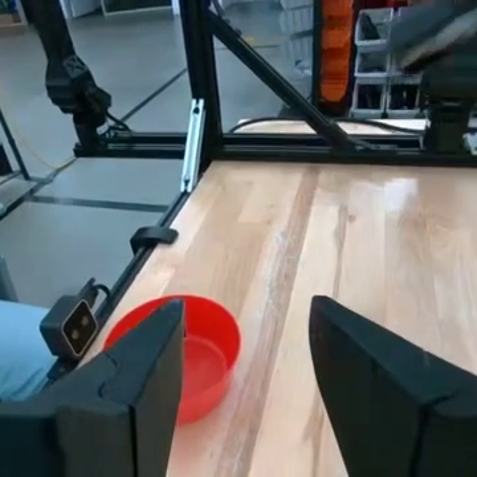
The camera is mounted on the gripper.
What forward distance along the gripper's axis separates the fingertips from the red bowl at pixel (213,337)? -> ~25 centimetres.
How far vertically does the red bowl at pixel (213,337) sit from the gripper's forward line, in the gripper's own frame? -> 17 centimetres down.
